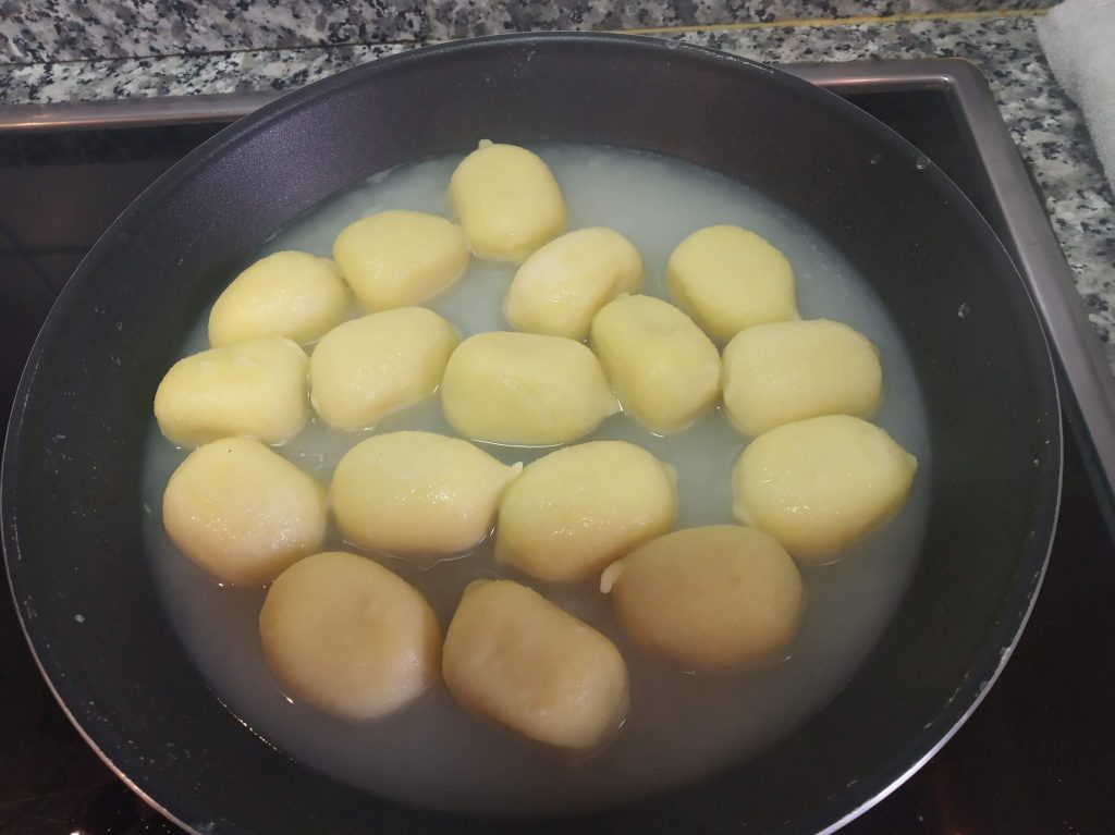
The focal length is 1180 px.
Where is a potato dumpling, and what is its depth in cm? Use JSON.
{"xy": [707, 597], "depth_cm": 32.4}
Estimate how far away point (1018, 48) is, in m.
0.470
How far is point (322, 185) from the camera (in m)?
0.431
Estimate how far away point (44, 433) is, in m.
0.343
